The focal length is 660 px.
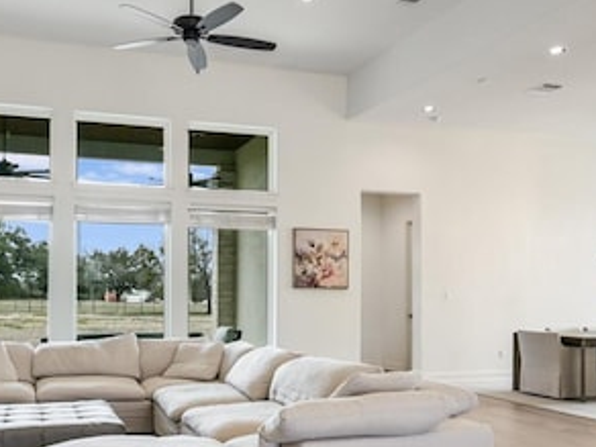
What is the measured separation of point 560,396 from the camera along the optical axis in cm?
759

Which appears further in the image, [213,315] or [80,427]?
[213,315]

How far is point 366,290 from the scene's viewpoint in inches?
387

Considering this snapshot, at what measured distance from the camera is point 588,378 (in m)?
7.58

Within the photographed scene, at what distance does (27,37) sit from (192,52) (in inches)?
119

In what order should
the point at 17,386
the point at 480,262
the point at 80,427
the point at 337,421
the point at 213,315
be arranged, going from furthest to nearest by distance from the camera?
the point at 480,262 → the point at 213,315 → the point at 17,386 → the point at 80,427 → the point at 337,421

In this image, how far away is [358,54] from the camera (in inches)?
311

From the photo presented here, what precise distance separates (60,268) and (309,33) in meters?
3.68

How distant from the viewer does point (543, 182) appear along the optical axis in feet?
31.8

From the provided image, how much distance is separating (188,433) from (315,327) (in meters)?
4.27

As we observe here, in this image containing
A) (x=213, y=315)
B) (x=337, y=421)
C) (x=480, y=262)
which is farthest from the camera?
(x=480, y=262)

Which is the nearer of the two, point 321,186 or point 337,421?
point 337,421

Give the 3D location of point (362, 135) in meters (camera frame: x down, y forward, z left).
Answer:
(-1.09, 8.73, -0.79)

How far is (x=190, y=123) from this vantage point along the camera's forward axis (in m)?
7.81

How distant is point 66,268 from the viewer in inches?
278

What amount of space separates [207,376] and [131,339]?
821 mm

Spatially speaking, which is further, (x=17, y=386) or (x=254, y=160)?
(x=254, y=160)

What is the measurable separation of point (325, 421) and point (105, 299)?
5267 millimetres

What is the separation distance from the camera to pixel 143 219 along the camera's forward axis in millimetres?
7508

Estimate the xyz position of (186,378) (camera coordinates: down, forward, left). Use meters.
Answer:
(1.34, 5.49, 0.96)

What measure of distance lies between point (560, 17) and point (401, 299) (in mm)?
4940

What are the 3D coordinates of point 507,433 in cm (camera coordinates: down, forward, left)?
(179, 559, -175)

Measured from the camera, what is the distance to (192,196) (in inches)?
305
